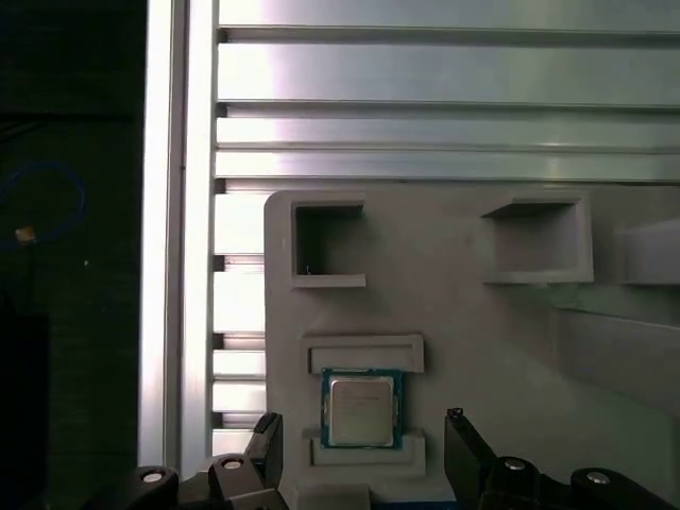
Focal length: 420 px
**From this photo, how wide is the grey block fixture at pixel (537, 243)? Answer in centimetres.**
Around 4.9 centimetres across.

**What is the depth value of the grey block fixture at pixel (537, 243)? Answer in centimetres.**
20.6 centimetres.

